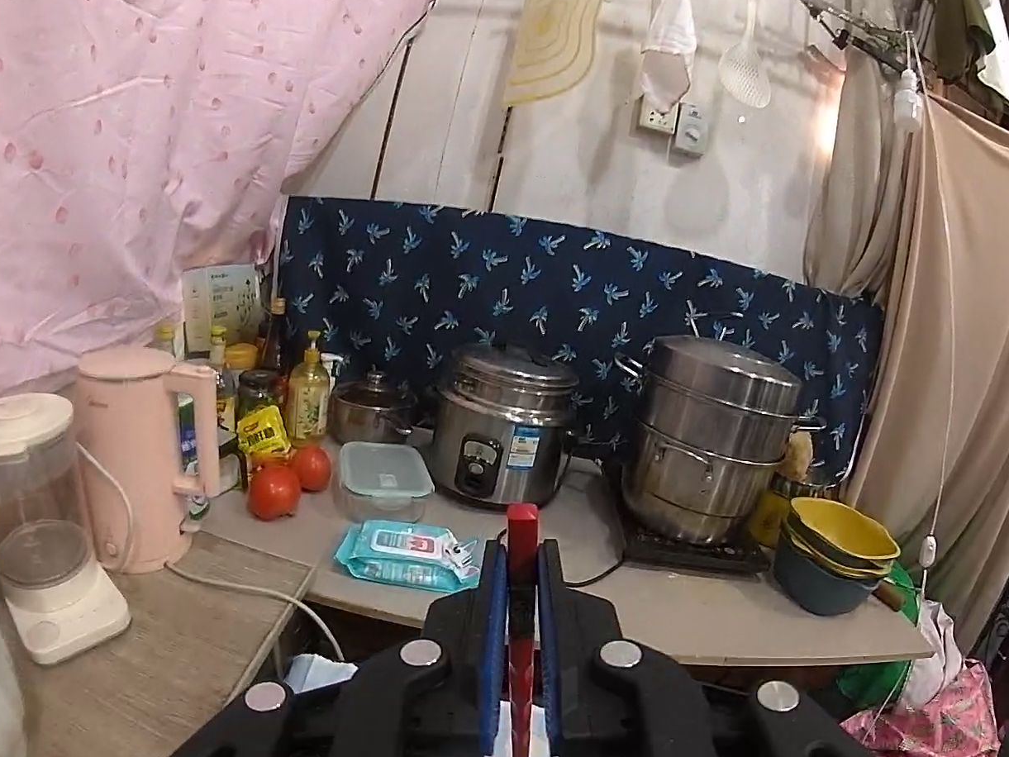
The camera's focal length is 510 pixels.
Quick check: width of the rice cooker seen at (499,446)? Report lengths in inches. 9.1 in
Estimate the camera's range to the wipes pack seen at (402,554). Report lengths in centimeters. 64.5 cm
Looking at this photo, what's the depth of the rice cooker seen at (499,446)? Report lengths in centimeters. 84.4 cm
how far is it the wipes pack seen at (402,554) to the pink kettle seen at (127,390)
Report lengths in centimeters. 40.2 cm
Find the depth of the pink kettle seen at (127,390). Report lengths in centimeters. 41.3 cm
